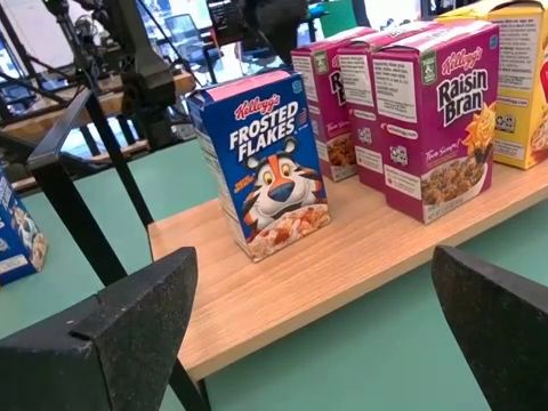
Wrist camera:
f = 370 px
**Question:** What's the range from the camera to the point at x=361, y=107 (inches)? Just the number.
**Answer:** 11.1

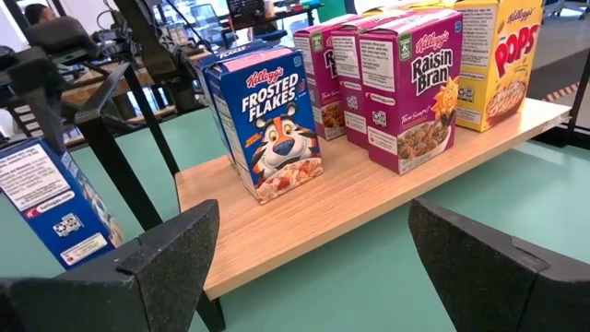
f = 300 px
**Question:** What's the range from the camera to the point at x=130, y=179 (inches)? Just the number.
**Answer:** 6.1

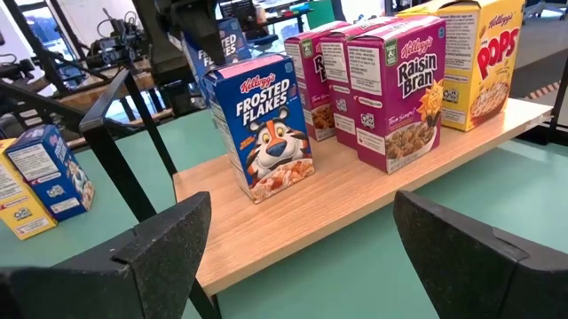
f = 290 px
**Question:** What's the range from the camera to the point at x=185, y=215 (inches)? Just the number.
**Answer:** 3.3

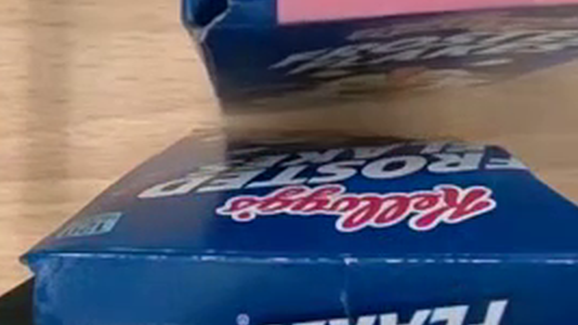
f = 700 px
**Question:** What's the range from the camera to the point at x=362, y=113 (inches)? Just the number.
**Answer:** 7.6

